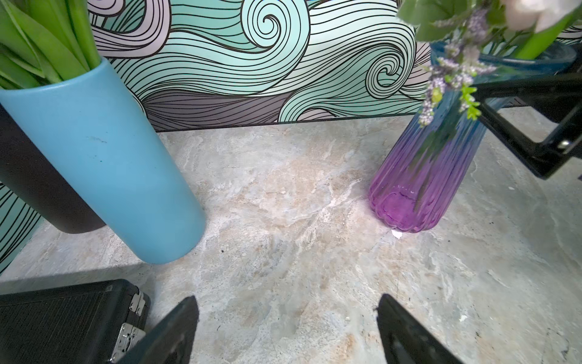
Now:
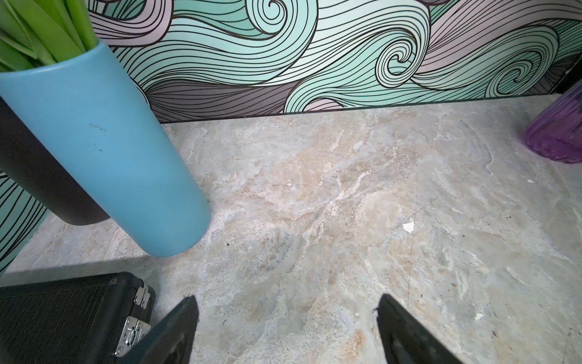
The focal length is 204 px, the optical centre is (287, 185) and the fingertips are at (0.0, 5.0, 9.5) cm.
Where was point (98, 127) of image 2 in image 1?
[99, 140]
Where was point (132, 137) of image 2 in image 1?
[131, 149]
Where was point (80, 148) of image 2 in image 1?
[81, 159]
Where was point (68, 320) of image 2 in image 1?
[65, 327]
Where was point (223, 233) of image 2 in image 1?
[218, 240]
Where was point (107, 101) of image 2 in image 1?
[108, 115]
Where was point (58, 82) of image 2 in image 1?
[63, 99]
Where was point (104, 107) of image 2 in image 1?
[105, 121]
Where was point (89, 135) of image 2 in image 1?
[90, 147]
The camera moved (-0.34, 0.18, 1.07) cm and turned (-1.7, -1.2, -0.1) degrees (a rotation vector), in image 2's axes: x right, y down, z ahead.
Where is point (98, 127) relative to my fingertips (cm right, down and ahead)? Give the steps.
Same point in image 1: (99, 140)
Lens distortion: small
Corrected for the turn = (99, 140) rotated by (1.7, 1.2, 0.1) degrees = (106, 134)
Disparity in x = 106 - 98 = 8 px, too small to triangulate
Estimated depth ≈ 15.2 cm
Right of the camera ≈ -14.1 cm
Down from the camera ≈ -4.1 cm
From the fingertips = (right, down, depth) - fingertips = (-14.1, -4.1, 15.2) - (0.0, 5.0, 9.5) = (-14.1, -9.1, 5.7) cm
Between the fingers? no
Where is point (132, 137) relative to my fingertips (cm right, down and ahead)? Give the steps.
Same point in image 1: (131, 149)
Lens distortion: small
Corrected for the turn = (131, 149) rotated by (1.7, 1.2, 0.1) degrees = (137, 143)
Disparity in y = 143 - 137 = 6 px, too small to triangulate
Estimated depth ≈ 17.4 cm
Right of the camera ≈ -13.2 cm
Down from the camera ≈ -3.9 cm
From the fingertips = (right, down, depth) - fingertips = (-13.2, -3.9, 17.4) - (0.0, 5.0, 9.5) = (-13.2, -8.9, 7.9) cm
Between the fingers? no
